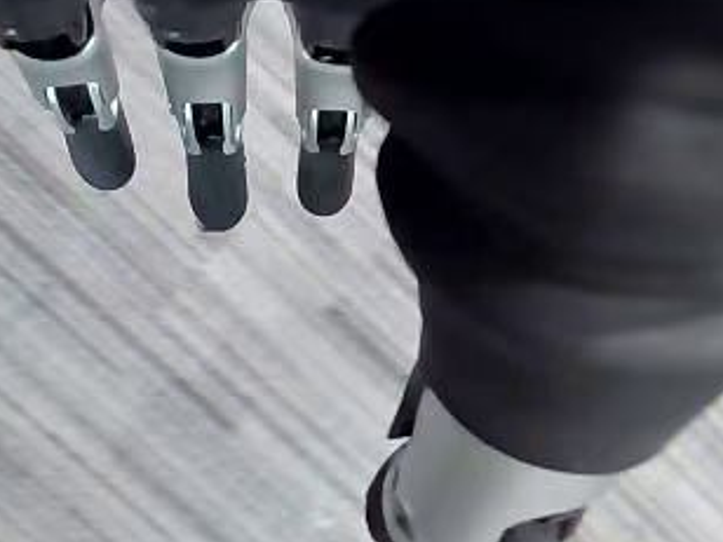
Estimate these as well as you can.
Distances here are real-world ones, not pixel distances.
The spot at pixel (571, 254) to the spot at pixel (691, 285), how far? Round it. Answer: 1 cm.
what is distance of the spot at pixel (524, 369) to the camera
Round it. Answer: 7 cm.
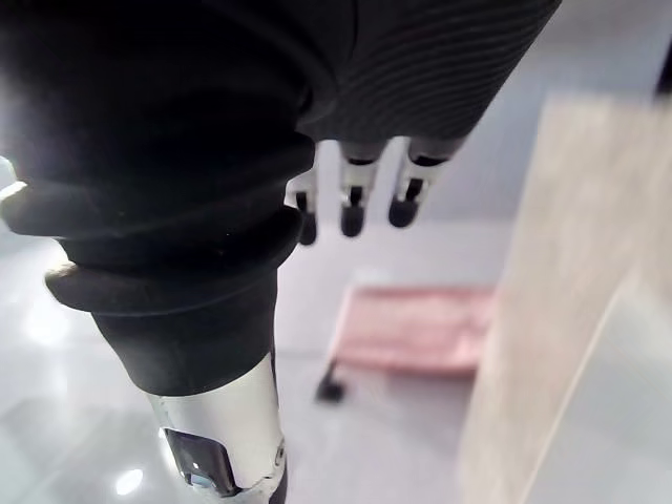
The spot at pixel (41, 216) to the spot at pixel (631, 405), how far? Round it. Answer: 26 cm.
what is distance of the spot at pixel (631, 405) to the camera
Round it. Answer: 18 cm.
